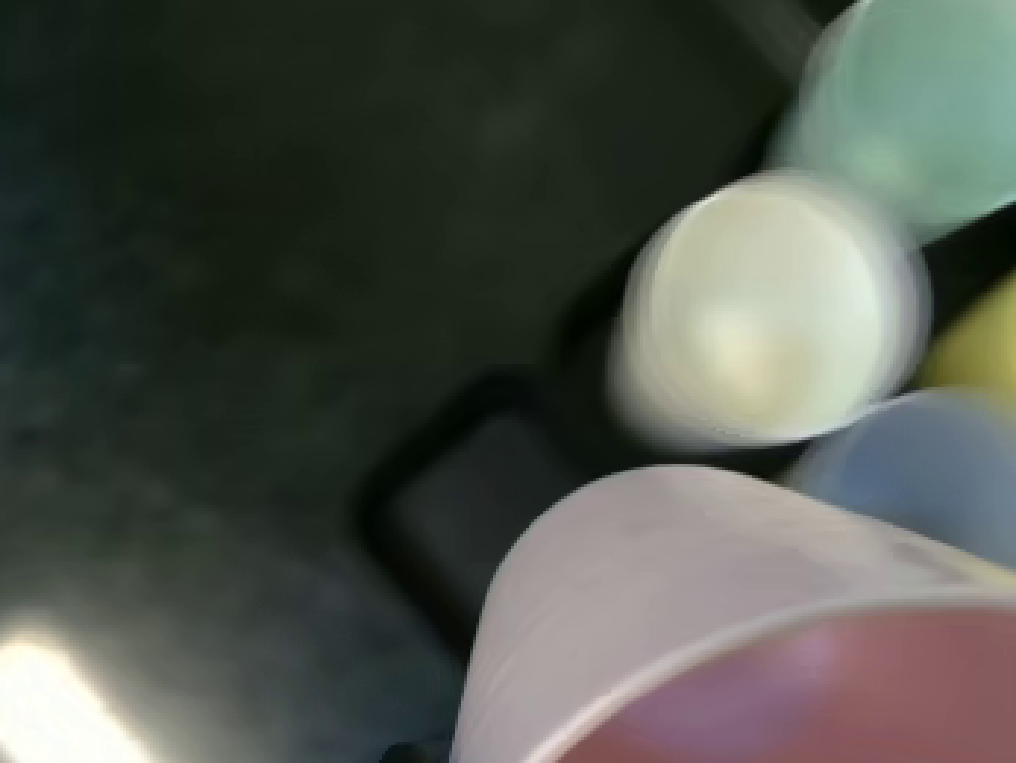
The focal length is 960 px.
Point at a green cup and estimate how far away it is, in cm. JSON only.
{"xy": [949, 95], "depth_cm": 27.3}
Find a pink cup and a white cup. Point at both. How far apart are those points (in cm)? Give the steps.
Pink cup: pixel (894, 758), depth ≈ 12.1 cm
White cup: pixel (767, 306), depth ≈ 27.8 cm
Gap across the image ≈ 10.3 cm
Depth gap = 27.8 − 12.1 = 15.7 cm
Distance = √(gap across the image² + depth gap²) = √(10.3² + 15.7²) = 18.8 cm
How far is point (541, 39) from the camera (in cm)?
36.6
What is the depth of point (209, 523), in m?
0.34
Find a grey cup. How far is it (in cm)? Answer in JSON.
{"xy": [938, 488], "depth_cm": 25.8}
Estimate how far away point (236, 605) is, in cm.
33.9
